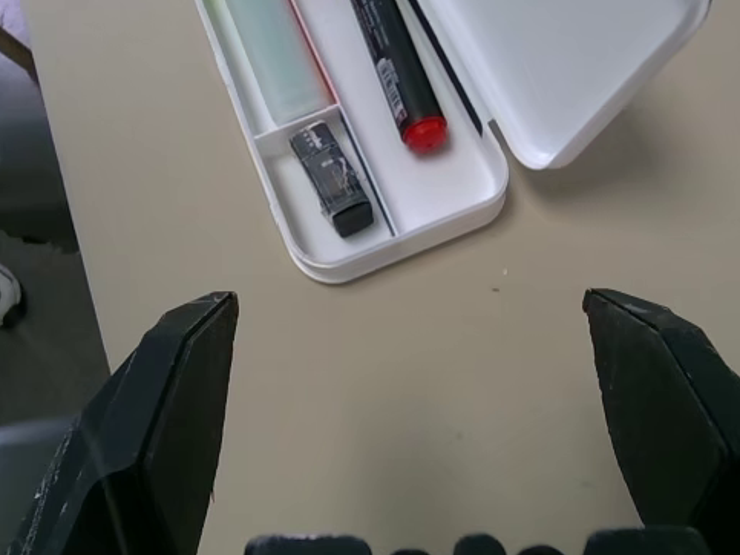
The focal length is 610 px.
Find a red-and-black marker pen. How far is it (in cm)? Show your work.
Location: (414, 106)
Endpoints: (364, 37), (403, 22)
Apparent size = sqrt((403 - 364)^2 + (37 - 22)^2) = 42 px
Actual size ≈ 1.7 cm
Depth = focal length * actual size / apparent size = 610 * 1.7 / 42 = 24.7 cm
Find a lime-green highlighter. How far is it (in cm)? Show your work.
Location: (285, 68)
Endpoints: (237, 24), (289, 1)
Apparent size = sqrt((289 - 237)^2 + (24 - 1)^2) = 57 px
Actual size ≈ 2.5 cm
Depth = focal length * actual size / apparent size = 610 * 2.5 / 57 = 26.8 cm
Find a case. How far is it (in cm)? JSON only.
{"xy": [540, 25], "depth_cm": 20.4}
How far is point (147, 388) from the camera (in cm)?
8.7
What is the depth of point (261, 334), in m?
0.23
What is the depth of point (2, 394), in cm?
100.3
